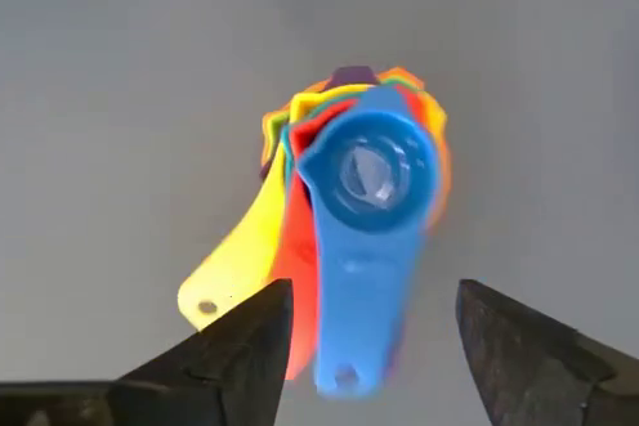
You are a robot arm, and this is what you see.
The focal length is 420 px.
In the direction the gripper is pointing, how far off is the stacked measuring cups at (360, 183) in meters?
0.077 meters
how much sideways and how much vertical for the gripper to target the stacked measuring cups at (360, 183)
Measure in meters.
0.001 meters to the left, 0.011 meters up
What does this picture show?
It shows a stack of brightly colored plastic measuring cups or spoons on a gray surface, with a dark gripper at the lower edge.
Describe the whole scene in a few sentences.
A nested stack of colorful plastic measuring cups or spoons rests on a plain gray surface, with a blue one on top and red, yellow and other colors beneath it. Two dark gripper fingers reach in from the bottom corners of the picture. The view is slightly blurry.
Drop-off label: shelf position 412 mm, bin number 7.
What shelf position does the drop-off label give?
The label gives a shelf position of 412 mm.
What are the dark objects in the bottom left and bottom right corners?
They are the fingers of a gripper.
